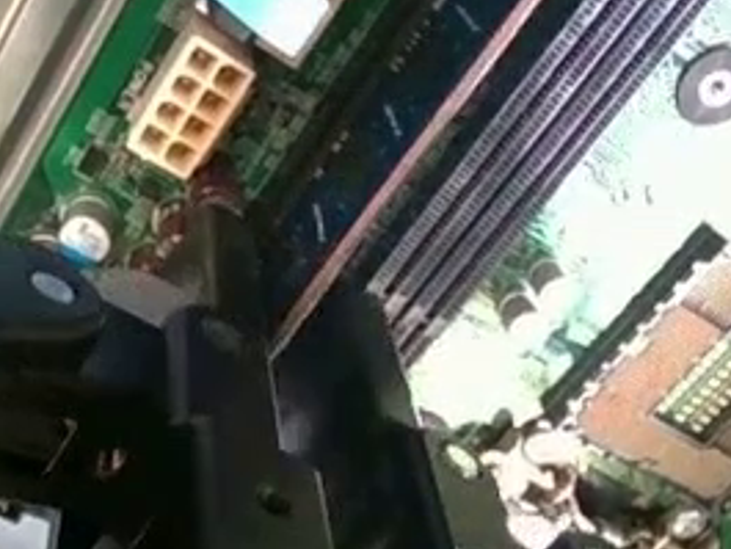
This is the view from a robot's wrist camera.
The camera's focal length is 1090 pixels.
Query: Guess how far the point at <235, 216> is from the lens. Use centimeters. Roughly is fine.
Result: 15cm
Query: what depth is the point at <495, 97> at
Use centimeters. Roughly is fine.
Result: 16cm
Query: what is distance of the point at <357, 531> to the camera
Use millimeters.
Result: 112mm
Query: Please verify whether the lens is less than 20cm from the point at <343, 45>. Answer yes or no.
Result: Yes
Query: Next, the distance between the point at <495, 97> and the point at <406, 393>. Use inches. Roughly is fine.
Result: 2in
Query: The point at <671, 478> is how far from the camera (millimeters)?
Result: 205mm
